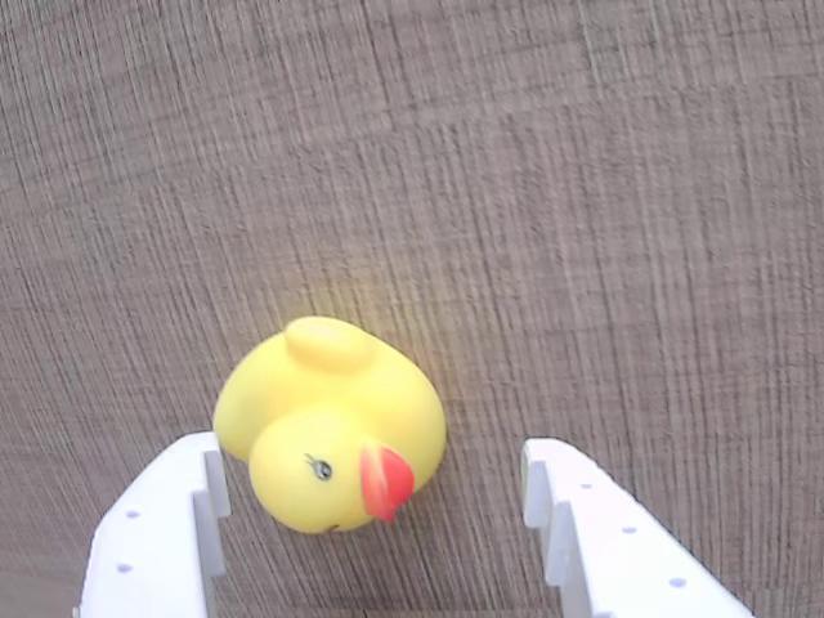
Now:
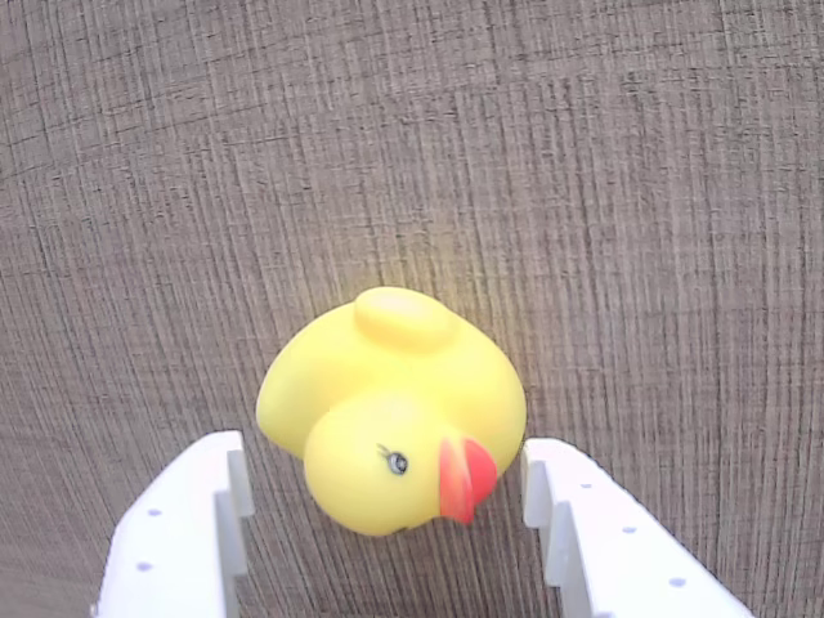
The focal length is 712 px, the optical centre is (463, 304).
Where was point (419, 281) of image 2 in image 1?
[345, 309]
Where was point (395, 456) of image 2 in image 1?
[321, 464]
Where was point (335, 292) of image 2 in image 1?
[276, 320]
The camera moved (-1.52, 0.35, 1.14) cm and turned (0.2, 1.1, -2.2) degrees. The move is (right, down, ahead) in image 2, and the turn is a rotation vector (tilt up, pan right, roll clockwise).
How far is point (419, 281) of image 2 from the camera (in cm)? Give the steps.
Same point in image 1: (345, 309)
Lens distortion: small
Without the rotation = (345, 309) rotated by (-0.2, -1.1, 2.2) degrees = (331, 307)
Shift in x = 331 - 419 = -88 px
Pixels from centre = 331 - 463 = -132 px
Depth = (focal length * move right - pixels from centre * move ahead) / shift = (712 * (-1.52) - (-132) * 1.14) / (-88) = (-1082.24 - (-150.48)) / (-88) = -931.76 / (-88) = 10.6 cm
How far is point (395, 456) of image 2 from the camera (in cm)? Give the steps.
Same point in image 1: (321, 464)
Lens distortion: small
Without the rotation = (321, 464) rotated by (-0.2, -1.1, 2.2) degrees = (300, 461)
Shift in x = 300 - 395 = -95 px
Pixels from centre = 300 - 463 = -163 px
Depth = (focal length * move right - pixels from centre * move ahead) / shift = (712 * (-1.52) - (-163) * 1.14) / (-95) = (-1082.24 - (-185.82)) / (-95) = -896.42 / (-95) = 9.4 cm
